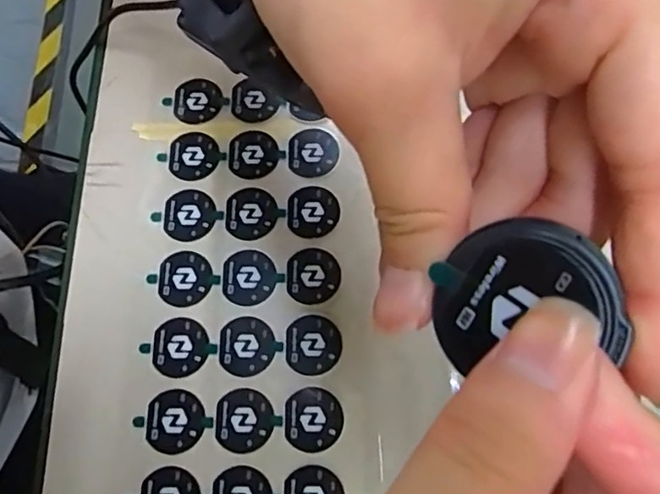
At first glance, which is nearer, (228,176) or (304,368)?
(304,368)

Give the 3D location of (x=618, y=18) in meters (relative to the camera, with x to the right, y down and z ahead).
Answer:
(0.038, -0.030, 0.075)

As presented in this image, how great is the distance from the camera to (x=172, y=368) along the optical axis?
0.232 metres

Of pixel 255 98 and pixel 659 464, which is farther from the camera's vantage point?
pixel 255 98

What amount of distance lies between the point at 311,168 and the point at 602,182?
176mm

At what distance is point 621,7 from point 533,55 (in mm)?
23

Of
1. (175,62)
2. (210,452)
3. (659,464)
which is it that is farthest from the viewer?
(175,62)

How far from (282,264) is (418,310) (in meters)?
0.147

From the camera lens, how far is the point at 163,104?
27.2cm

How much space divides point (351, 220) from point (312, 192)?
2.2 cm

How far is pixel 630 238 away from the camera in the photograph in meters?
0.085

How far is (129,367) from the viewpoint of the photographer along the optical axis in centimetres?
23.0

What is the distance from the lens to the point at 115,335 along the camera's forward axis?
0.768ft

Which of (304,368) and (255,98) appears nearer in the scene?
(304,368)

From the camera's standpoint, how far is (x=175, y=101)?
0.272 metres

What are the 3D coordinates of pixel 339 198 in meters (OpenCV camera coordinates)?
(0.004, -0.022, 0.254)

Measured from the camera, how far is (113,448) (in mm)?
220

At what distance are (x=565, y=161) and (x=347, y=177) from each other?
0.531 ft

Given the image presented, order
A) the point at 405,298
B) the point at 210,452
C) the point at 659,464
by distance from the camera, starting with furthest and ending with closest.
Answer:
the point at 210,452
the point at 405,298
the point at 659,464

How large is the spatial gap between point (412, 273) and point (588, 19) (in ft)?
0.157

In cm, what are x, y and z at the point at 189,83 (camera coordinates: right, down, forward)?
(-6.8, -7.9, 27.3)

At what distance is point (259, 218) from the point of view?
0.252 metres

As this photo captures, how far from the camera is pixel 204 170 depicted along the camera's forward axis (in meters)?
0.260
